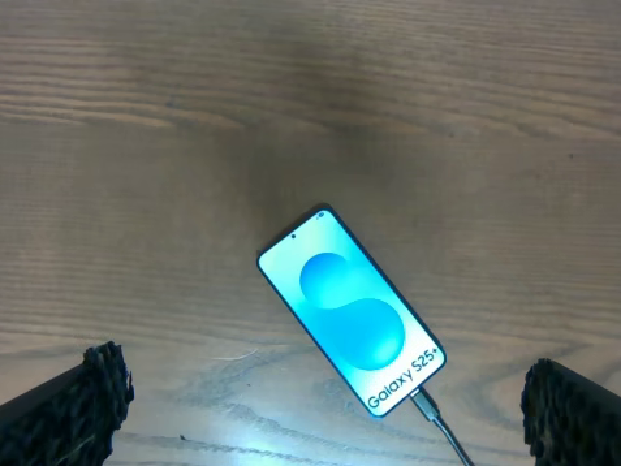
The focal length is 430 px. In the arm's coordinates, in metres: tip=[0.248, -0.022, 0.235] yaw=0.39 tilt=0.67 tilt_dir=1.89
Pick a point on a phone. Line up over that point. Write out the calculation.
Phone: at (379, 345)
Going straight down, the gripper lands at: (306, 341)
Gap right in the image: about 0.057 m
Gap up in the image: about -0.002 m
Image right, in the arm's axes = (cos(yaw), sin(yaw)) = (cos(0.39), sin(0.39)) = (0.925, 0.380)
Image up, in the arm's axes = (-sin(yaw), cos(yaw)) = (-0.380, 0.925)
Move = gap right * image right + gap up * image up = 0.057 * (0.925, 0.380) + (-0.002) * (-0.380, 0.925) = (0.053, 0.020) m
Goal = tip + move = (0.248, -0.022) + (0.053, 0.020) = (0.301, -0.002) m
Length of the move = sqrt(0.053^2 + 0.020^2) = 0.057 m
Lined up already (within 0.02 m)? 0.057 >= 0.02, so no
